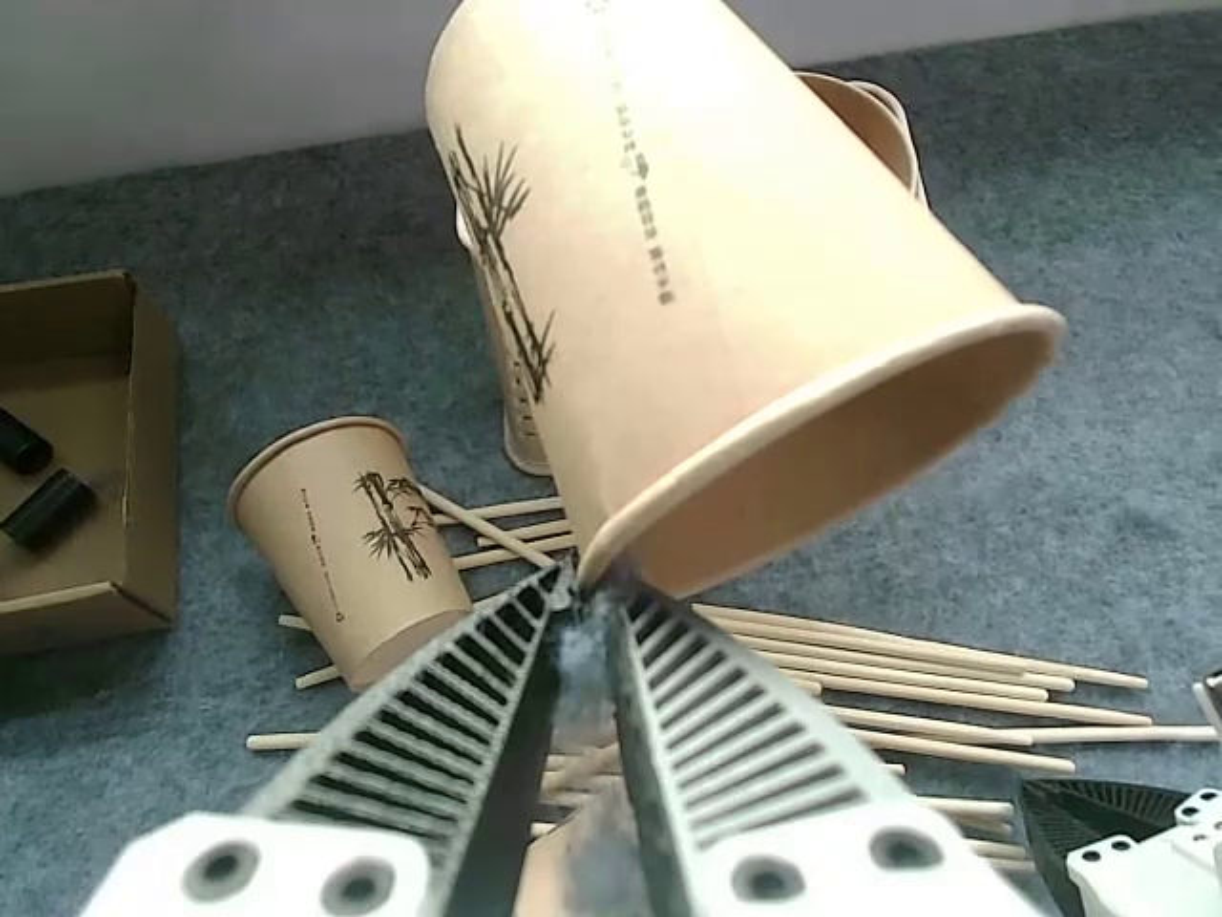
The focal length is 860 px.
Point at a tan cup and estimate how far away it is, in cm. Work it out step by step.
Position in the image: (329, 505)
Edge pixels: (285, 589), (419, 495)
Span in pixels = √((419 - 285)² + (589 - 495)²) = 164 px
True span ≈ 6.0 cm
Distance from the camera = focal length · true span / span in pixels = 860 · 6.0 / 164 = 31.5 cm
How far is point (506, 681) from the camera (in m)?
0.107
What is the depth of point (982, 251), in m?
0.467
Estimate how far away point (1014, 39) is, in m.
0.542
